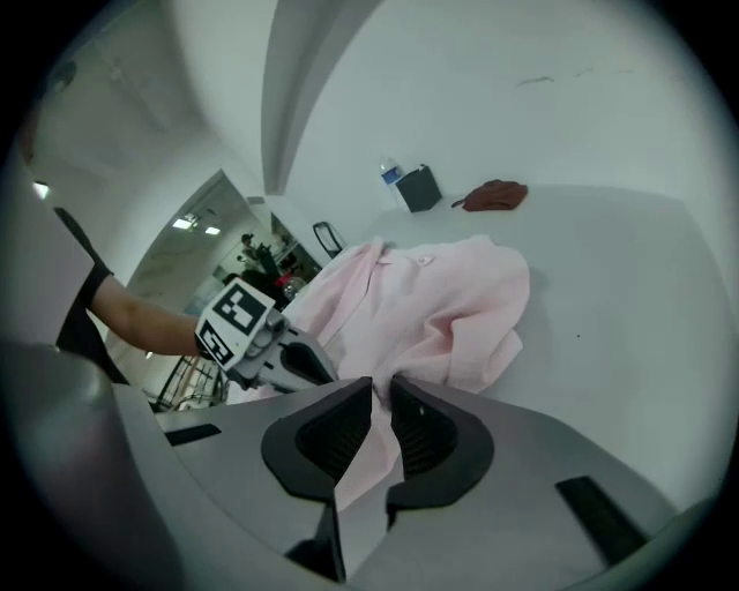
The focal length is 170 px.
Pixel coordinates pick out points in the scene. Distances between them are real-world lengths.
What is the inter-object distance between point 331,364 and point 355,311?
4.77 inches

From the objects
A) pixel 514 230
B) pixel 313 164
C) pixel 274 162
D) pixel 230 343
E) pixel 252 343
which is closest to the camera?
pixel 230 343

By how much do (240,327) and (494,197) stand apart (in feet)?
1.716

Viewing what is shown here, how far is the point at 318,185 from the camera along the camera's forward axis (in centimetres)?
105.9

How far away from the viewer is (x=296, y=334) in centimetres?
24.8

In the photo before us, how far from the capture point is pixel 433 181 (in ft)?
1.610

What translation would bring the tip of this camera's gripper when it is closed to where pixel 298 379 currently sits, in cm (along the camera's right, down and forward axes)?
(-9.3, 5.7, 9.5)

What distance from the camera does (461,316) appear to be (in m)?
0.178

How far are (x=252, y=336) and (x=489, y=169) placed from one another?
60.3 centimetres

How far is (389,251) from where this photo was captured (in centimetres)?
45.1

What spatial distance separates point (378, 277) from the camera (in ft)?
1.255

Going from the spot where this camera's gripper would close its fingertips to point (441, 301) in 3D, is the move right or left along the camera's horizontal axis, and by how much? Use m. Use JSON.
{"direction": "right", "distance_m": 0.085}

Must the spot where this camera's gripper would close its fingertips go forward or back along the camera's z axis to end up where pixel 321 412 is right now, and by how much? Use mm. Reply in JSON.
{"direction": "back", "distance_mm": 37}

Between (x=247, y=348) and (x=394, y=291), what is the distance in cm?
24.2

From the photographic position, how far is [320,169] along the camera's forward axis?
2.884ft

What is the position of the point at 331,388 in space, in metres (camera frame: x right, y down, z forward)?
(-0.026, 0.057, 0.095)

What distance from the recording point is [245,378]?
0.547 ft

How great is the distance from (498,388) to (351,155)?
2.906ft

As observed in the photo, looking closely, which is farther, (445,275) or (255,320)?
(445,275)

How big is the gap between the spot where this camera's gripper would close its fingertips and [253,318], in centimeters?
16.5

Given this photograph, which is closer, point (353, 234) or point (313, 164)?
point (313, 164)

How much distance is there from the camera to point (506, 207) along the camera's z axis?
0.980 ft

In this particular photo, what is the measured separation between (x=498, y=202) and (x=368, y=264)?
0.331 m

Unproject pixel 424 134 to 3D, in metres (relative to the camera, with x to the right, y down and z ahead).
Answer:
(0.139, -0.456, 0.387)

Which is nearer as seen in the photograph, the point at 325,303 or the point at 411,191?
the point at 325,303

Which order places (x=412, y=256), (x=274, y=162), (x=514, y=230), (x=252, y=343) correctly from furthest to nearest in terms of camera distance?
(x=274, y=162) → (x=412, y=256) → (x=514, y=230) → (x=252, y=343)

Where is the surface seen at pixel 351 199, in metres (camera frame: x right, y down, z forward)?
(-0.140, -0.549, 0.936)
